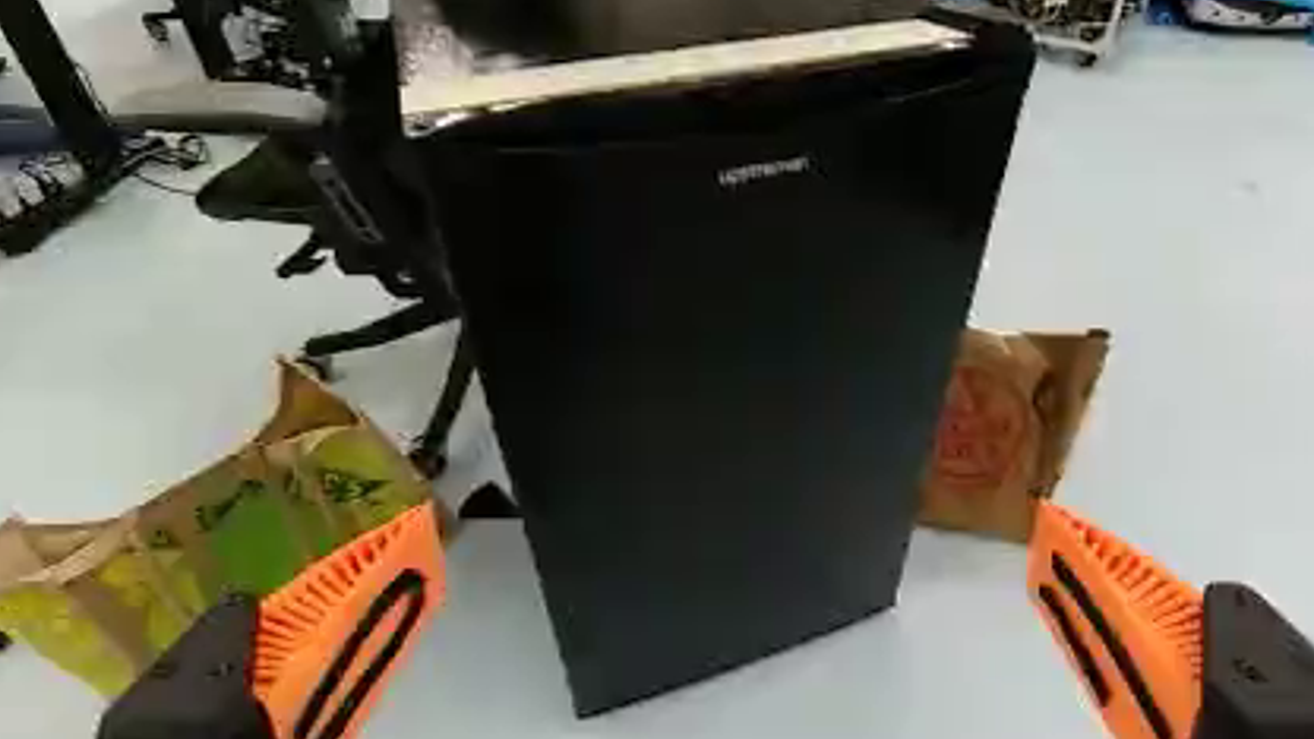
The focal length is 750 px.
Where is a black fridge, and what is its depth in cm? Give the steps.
Location: (715, 251)
Endpoints: (476, 346), (992, 210)
Apparent size = sqrt((992 - 476)**2 + (346 - 210)**2) = 534 px
Actual size ~ 44.4 cm
Distance from the camera = focal length * actual size / apparent size = 750 * 44.4 / 534 = 62.4 cm
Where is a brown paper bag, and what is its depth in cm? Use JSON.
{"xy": [1018, 399], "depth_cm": 108.2}
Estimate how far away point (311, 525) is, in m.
1.009
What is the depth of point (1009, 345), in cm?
104.9
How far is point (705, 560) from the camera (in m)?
0.830
